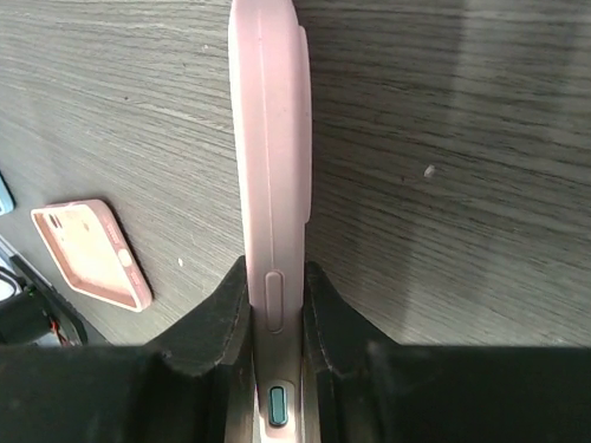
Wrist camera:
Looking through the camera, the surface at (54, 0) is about 9.0in away.
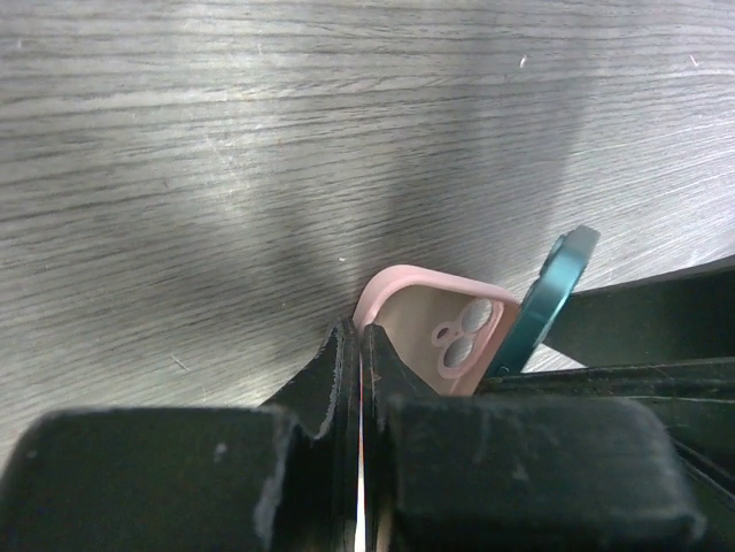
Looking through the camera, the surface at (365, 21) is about 4.5in away.
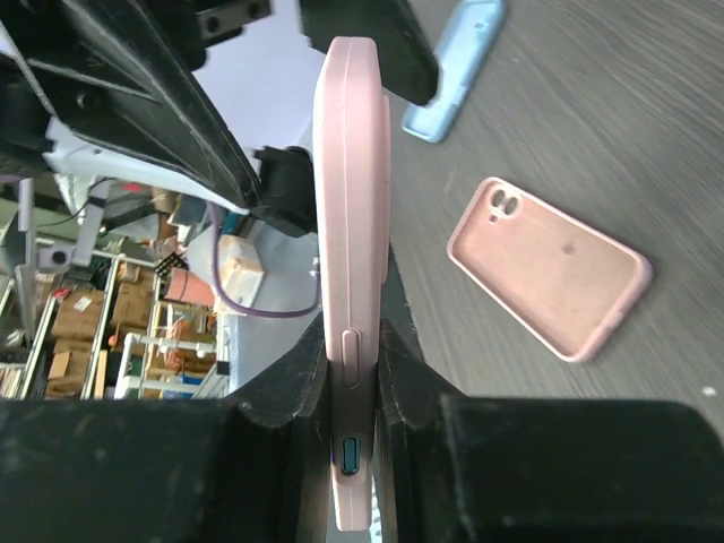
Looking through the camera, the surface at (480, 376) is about 14.1in away.
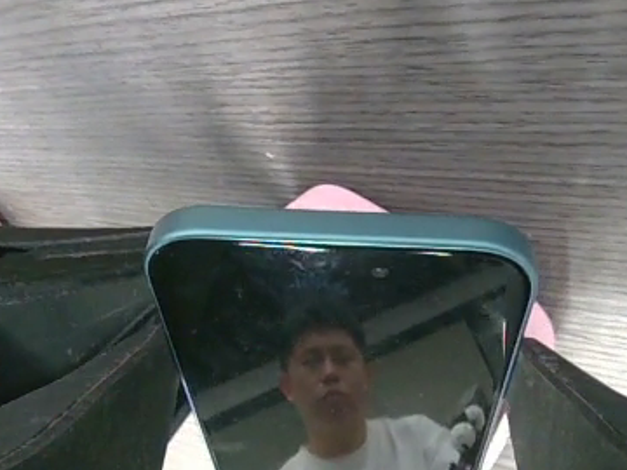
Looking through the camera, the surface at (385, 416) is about 6.0in away.
